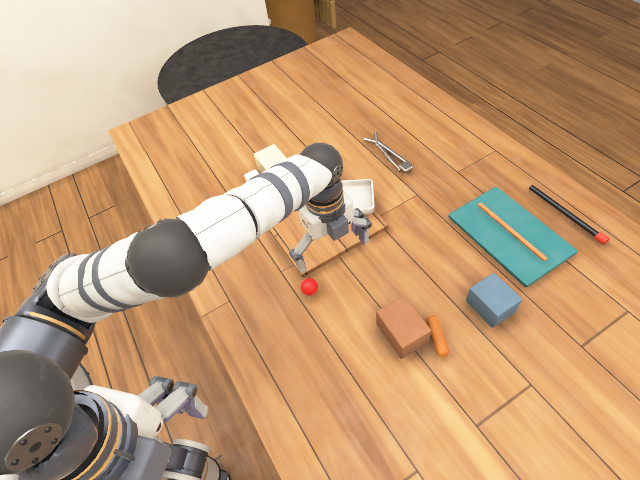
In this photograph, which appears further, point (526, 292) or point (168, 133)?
point (168, 133)

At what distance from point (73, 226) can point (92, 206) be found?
136 mm

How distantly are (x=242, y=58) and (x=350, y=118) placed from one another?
3.274ft

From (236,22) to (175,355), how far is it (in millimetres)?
1709

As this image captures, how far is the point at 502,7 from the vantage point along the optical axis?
2.937 metres

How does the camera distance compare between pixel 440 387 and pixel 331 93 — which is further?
pixel 331 93

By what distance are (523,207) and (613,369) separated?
0.366 meters

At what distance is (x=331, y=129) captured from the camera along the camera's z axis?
1.178m

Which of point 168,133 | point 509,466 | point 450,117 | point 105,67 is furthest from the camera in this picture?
point 105,67

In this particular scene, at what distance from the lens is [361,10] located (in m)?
3.107

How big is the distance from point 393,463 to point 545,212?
0.607 m

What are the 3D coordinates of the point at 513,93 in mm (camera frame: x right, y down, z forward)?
(1054, -798, 2397)

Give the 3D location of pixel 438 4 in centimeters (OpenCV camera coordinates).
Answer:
(82.0, -163.0, 304.7)

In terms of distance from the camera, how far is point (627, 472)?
64.9cm

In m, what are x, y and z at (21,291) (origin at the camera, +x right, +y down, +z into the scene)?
(-1.315, 0.227, 1.940)

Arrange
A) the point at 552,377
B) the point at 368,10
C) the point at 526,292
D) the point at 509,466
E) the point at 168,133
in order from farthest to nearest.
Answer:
the point at 368,10
the point at 168,133
the point at 526,292
the point at 552,377
the point at 509,466

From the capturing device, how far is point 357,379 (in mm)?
772

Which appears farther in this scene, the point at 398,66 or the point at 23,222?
the point at 23,222

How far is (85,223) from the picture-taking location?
2146 millimetres

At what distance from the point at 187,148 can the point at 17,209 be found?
62.92 inches

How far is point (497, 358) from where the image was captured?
0.768 metres

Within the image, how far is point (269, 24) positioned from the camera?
241.8 cm

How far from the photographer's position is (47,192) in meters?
2.308
